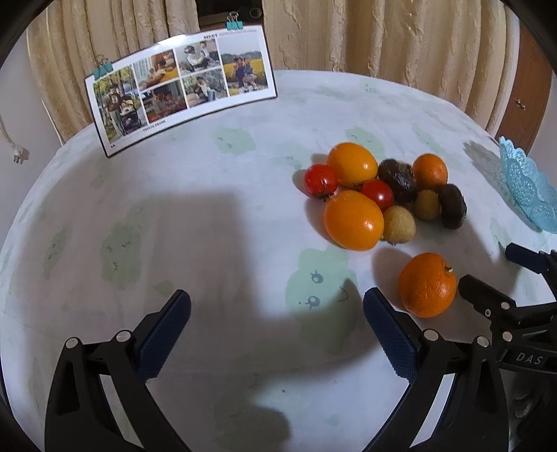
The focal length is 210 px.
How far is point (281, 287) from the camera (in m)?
0.122
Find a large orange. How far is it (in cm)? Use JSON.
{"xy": [428, 280], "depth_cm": 9.0}
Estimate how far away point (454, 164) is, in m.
0.202
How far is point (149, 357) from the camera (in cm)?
6.0
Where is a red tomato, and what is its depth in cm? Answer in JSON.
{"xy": [320, 179], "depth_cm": 15.2}
